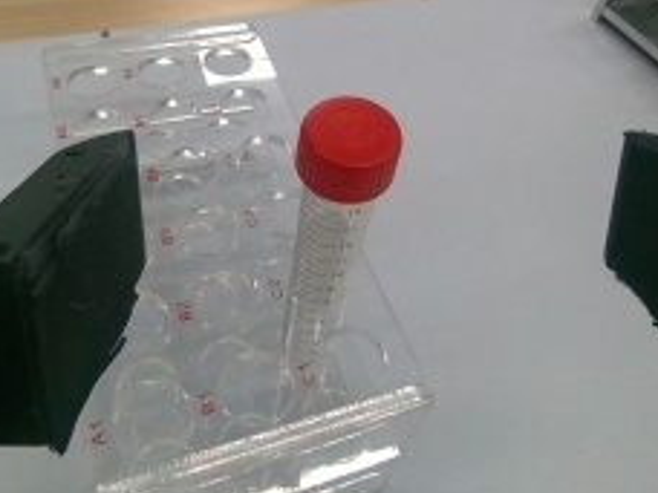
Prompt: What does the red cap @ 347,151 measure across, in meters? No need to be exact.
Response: About 0.02 m.

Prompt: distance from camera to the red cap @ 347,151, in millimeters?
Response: 123 mm.

